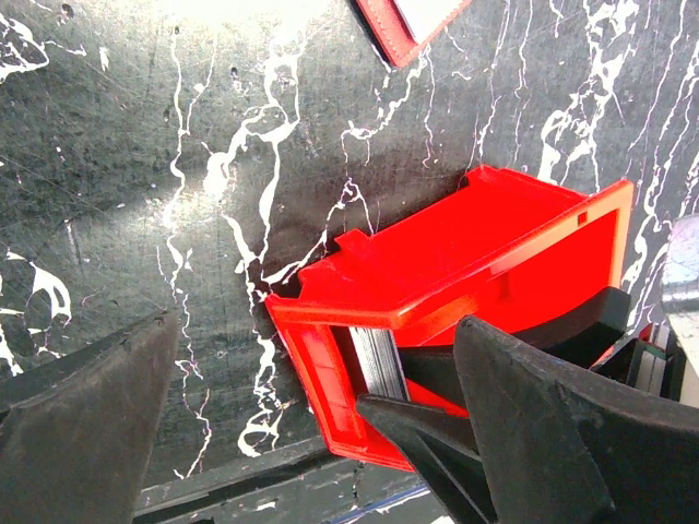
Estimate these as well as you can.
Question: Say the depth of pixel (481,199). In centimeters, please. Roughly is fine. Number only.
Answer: 27

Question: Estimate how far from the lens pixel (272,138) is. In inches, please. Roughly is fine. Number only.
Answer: 9

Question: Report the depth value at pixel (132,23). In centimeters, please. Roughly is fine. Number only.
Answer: 17

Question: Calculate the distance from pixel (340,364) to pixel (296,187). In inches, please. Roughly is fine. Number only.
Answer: 4

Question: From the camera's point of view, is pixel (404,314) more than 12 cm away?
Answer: Yes.

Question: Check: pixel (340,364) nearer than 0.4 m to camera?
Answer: Yes.

